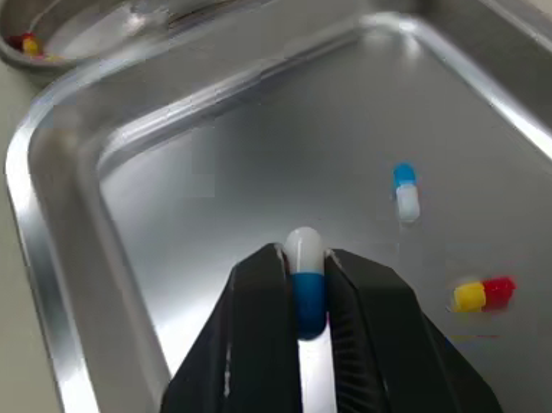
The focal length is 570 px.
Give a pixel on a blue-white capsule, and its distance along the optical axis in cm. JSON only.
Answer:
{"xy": [301, 264], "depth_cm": 9.8}

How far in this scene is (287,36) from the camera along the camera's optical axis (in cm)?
25.9

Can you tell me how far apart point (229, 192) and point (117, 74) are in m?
0.071

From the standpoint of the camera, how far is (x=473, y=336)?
0.179 metres

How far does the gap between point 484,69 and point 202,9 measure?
0.514 feet

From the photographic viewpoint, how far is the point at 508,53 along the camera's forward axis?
8.97 inches

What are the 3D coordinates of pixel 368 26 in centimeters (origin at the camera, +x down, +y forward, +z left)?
(-8.4, 26.5, -4.3)

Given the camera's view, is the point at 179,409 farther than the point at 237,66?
No

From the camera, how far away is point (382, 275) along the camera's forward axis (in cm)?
8.5

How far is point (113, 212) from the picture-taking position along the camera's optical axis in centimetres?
22.9

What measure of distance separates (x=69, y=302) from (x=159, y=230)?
5.1 cm

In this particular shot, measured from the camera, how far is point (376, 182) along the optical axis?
0.223 metres

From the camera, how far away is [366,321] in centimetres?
7.3

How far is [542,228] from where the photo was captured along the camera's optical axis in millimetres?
200

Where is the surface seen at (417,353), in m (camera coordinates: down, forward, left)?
(0.018, 0.069, -0.017)

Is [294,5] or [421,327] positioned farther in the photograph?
[294,5]

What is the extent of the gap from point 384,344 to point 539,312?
0.436 feet

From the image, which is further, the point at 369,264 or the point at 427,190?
the point at 427,190
